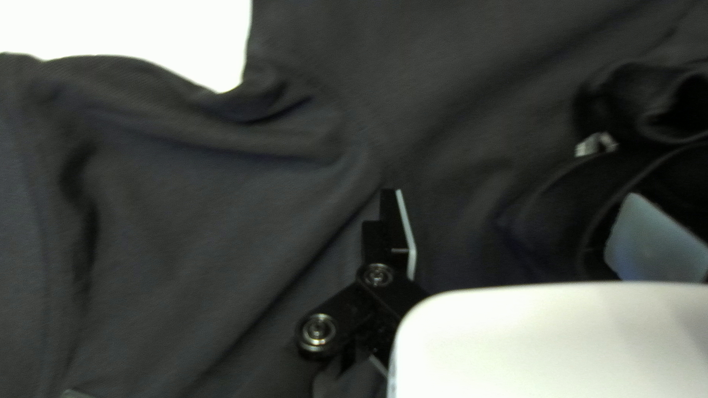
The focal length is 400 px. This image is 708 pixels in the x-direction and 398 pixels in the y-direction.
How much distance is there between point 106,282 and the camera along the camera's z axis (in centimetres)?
15.9

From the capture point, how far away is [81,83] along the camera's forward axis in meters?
0.13

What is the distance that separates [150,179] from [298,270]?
0.228 feet

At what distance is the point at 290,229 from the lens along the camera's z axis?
16.3 cm

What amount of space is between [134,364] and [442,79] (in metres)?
0.17

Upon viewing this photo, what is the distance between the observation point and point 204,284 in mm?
164

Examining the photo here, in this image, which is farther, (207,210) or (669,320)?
(207,210)

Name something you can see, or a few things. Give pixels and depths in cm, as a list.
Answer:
- small pale tag [595,144]: 17.9 cm

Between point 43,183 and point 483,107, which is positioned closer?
point 43,183

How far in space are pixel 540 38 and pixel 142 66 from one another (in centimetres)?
15.1

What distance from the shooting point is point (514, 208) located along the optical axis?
7.08 inches

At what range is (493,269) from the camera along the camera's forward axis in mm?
190

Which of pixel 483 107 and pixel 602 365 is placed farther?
pixel 483 107

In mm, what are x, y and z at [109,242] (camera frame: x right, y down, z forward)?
(-97, 17, 155)

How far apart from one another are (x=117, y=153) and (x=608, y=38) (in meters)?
0.20

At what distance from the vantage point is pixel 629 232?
0.14 m

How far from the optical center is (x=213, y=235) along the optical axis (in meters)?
0.16

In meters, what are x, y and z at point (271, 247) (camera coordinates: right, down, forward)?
(-0.034, 0.020, 0.163)
